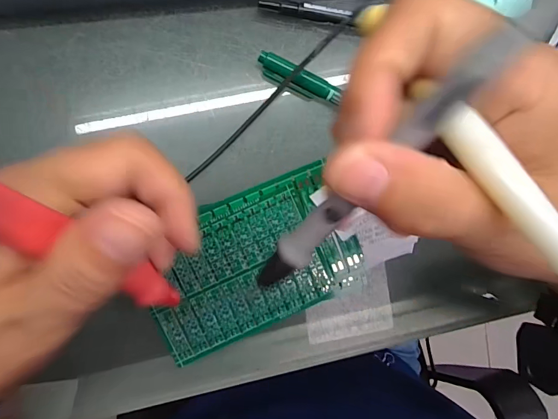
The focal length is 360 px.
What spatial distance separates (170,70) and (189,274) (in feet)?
0.424

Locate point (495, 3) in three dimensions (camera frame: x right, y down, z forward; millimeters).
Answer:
(140, -134, 245)

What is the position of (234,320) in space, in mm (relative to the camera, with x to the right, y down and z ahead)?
(-26, 63, 206)

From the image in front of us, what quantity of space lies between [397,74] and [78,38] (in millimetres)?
207

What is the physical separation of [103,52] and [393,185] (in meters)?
0.208

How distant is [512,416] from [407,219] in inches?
20.09

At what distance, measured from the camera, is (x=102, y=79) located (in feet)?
0.729

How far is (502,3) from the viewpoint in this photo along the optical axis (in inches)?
9.64

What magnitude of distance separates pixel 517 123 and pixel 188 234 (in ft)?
0.348

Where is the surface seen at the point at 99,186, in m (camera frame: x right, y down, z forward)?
(-0.055, -0.007, 0.107)

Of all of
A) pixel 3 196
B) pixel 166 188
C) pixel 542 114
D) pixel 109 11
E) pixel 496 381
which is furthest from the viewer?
pixel 496 381

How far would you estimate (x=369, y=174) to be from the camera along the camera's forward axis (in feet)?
0.312

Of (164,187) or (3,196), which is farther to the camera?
(164,187)

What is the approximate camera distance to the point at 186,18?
0.747 ft

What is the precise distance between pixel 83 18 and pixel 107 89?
0.145 feet

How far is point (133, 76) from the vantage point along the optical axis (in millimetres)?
225

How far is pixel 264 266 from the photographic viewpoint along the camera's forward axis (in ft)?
0.677

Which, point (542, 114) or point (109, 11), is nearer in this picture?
point (542, 114)

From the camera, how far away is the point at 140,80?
226 mm

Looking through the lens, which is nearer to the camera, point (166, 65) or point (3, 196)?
point (3, 196)

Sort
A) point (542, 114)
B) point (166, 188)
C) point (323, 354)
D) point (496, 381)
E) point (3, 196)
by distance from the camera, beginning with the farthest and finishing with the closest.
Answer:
point (496, 381)
point (323, 354)
point (166, 188)
point (542, 114)
point (3, 196)

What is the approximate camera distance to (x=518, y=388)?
0.475 m

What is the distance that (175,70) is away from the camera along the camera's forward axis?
228 mm
